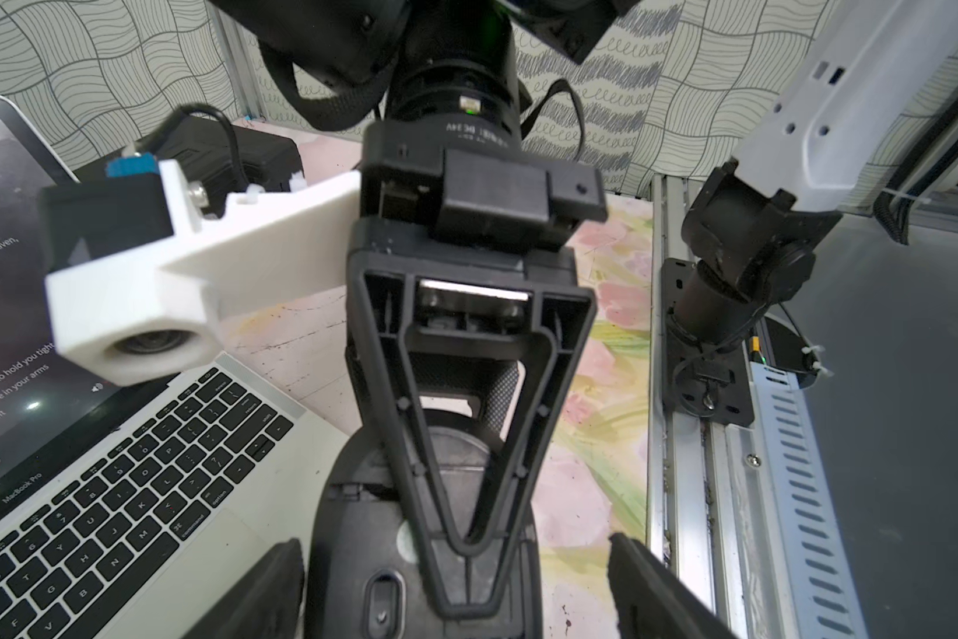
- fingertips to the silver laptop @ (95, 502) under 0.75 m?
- Yes.
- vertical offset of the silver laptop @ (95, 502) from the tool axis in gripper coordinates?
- 0.130 m down.
